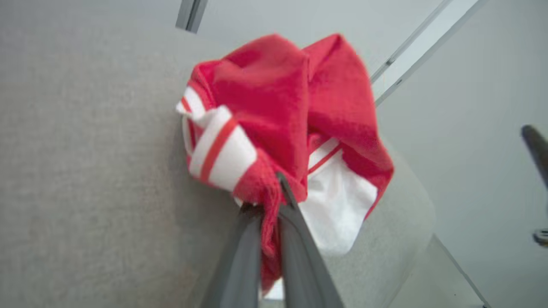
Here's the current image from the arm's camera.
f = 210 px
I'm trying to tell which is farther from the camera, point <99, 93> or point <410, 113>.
Point <410, 113>.
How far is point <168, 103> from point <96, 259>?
Roughly 111 mm.
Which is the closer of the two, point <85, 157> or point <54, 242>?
Point <54, 242>.
